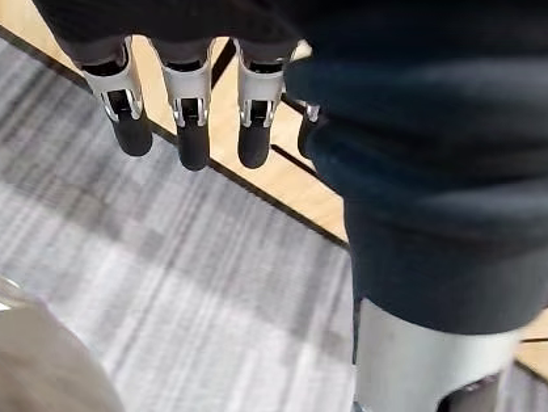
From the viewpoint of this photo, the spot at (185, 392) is 22.7 in away.
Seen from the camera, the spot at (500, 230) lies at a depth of 2.3 in.
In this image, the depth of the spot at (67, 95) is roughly 25.7 in.
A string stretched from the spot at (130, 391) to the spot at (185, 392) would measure 3.3 in.
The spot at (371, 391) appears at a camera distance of 3.3 in.
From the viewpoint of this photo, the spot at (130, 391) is 21.2 in away.
